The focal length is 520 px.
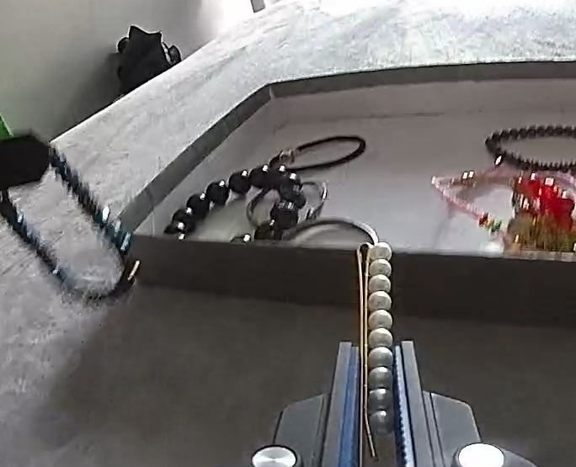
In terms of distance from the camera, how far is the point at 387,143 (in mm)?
328

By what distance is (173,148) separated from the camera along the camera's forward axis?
443 millimetres

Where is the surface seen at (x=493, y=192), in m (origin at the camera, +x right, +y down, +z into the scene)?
(0.106, -0.022, 0.253)

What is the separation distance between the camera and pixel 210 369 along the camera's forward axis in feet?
0.699

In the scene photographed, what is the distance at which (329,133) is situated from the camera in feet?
1.202

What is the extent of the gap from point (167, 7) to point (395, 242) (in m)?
1.761

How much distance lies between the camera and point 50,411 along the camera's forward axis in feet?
0.713

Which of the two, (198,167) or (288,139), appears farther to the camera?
(288,139)

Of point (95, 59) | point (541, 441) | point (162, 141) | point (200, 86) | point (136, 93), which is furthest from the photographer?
point (95, 59)

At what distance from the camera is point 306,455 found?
8.3cm

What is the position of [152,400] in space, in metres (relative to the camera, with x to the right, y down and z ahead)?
(-0.060, 0.070, 0.208)

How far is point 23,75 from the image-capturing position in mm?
1384

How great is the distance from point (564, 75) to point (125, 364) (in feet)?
0.996

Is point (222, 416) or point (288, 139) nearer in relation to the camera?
point (222, 416)

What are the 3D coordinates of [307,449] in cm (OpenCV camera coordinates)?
(0.3, 3.7, 8.5)

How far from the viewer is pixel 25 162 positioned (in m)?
0.167

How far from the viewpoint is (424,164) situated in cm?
29.4

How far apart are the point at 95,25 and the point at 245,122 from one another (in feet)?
4.731

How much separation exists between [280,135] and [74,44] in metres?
1.403

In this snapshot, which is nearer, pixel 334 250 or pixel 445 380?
pixel 445 380

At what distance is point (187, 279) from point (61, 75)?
1491mm

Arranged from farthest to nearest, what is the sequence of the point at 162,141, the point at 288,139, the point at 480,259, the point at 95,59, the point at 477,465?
the point at 95,59 > the point at 162,141 > the point at 288,139 > the point at 480,259 > the point at 477,465

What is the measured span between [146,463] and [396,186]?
193 mm
